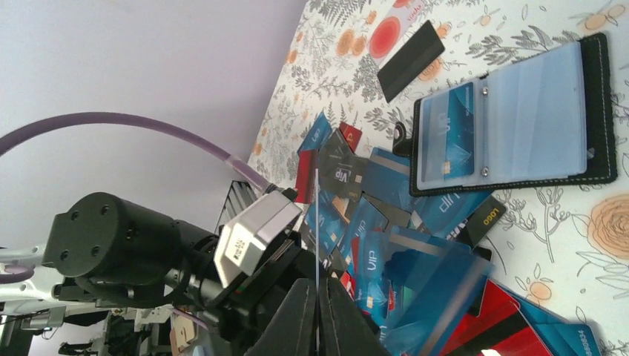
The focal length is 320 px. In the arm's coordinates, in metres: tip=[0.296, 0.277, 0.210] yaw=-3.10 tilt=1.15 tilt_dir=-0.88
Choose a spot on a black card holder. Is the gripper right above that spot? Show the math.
Black card holder: at (601, 172)
Where the gripper would land: (576, 300)
Gap right in the image ≈ 0.034 m
Gap up in the image ≈ 0.076 m
Image right, in the arm's axes = (cos(yaw), sin(yaw)) = (cos(-3.10), sin(-3.10)) = (-0.999, -0.042)
Image up, in the arm's axes = (-sin(yaw), cos(yaw)) = (0.042, -0.999)
Move = gap right * image right + gap up * image up = 0.034 * (-0.999, -0.042) + 0.076 * (0.042, -0.999) = (-0.031, -0.077) m
Target = tip + move = (0.296, 0.277) + (-0.031, -0.077) = (0.265, 0.200) m
Distance to move = sqrt((-0.031)^2 + (-0.077)^2) = 0.083 m
Lined up (within 0.02 m)? 0.083 >= 0.02, so no
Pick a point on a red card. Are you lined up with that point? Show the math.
Red card: at (306, 173)
Where the gripper would land: (576, 300)
Gap right in the image ≈ -0.309 m
Gap up in the image ≈ 0.192 m
Image right, in the arm's axes = (cos(yaw), sin(yaw)) = (cos(-3.10), sin(-3.10)) = (-0.999, -0.042)
Image up, in the arm's axes = (-sin(yaw), cos(yaw)) = (0.042, -0.999)
Move = gap right * image right + gap up * image up = -0.309 * (-0.999, -0.042) + 0.192 * (0.042, -0.999) = (0.317, -0.179) m
Target = tip + move = (0.296, 0.277) + (0.317, -0.179) = (0.613, 0.098) m
Distance to move = sqrt(0.317^2 + (-0.179)^2) = 0.364 m
Lined up (within 0.02 m)? 0.364 >= 0.02, so no
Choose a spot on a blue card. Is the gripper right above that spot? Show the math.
Blue card: at (320, 133)
Where the gripper would land: (576, 300)
Gap right in the image ≈ -0.271 m
Gap up in the image ≈ 0.246 m
Image right, in the arm's axes = (cos(yaw), sin(yaw)) = (cos(-3.10), sin(-3.10)) = (-0.999, -0.042)
Image up, in the arm's axes = (-sin(yaw), cos(yaw)) = (0.042, -0.999)
Move = gap right * image right + gap up * image up = -0.271 * (-0.999, -0.042) + 0.246 * (0.042, -0.999) = (0.281, -0.234) m
Target = tip + move = (0.296, 0.277) + (0.281, -0.234) = (0.577, 0.043) m
Distance to move = sqrt(0.281^2 + (-0.234)^2) = 0.366 m
Lined up (within 0.02 m)? 0.366 >= 0.02, so no
